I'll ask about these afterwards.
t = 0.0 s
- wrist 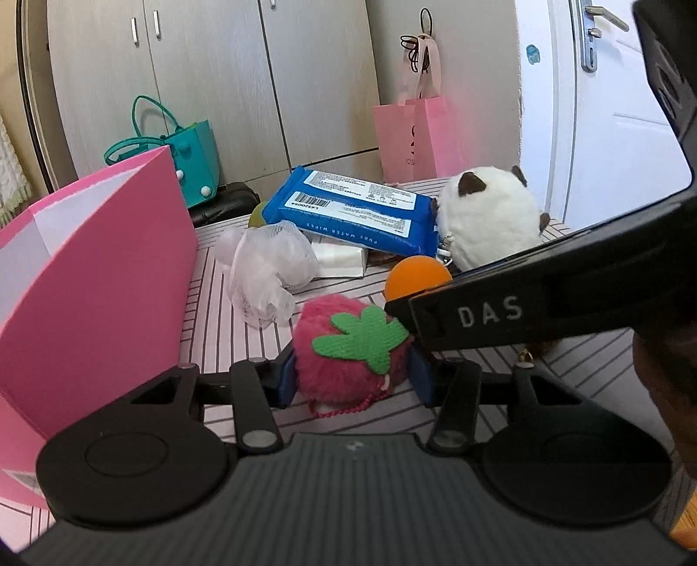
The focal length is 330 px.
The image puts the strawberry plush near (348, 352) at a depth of 129 millimeters.
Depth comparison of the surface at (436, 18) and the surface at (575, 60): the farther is the surface at (436, 18).
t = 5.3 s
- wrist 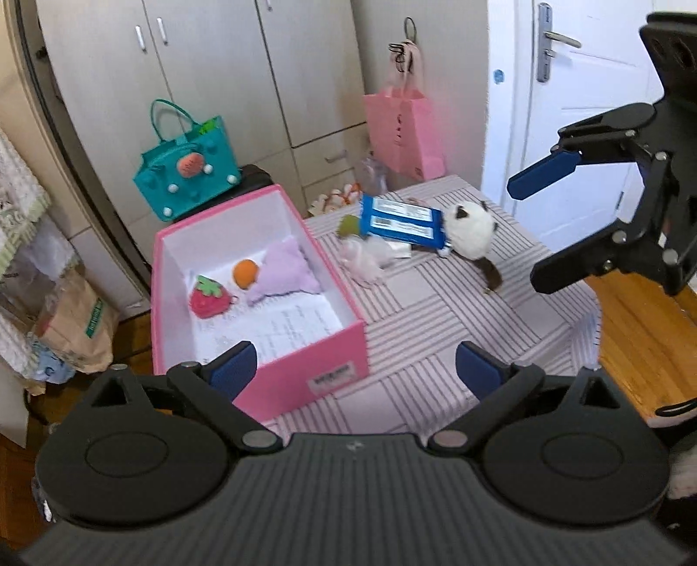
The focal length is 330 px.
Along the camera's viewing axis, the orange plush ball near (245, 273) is 451 millimeters out.
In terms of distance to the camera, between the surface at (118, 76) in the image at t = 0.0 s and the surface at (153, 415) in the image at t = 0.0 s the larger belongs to the surface at (118, 76) in the image at t = 0.0 s.
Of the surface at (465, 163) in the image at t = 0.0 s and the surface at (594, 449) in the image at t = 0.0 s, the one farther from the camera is the surface at (465, 163) in the image at t = 0.0 s.
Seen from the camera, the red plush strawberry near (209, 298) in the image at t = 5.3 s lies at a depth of 419 millimeters.
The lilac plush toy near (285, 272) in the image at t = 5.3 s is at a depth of 443 millimeters.
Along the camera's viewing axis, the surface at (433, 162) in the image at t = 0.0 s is 675 millimeters out.
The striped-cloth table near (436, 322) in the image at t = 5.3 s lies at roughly 398 millimeters from the camera.
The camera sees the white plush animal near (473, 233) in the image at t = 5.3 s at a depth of 434 millimeters.
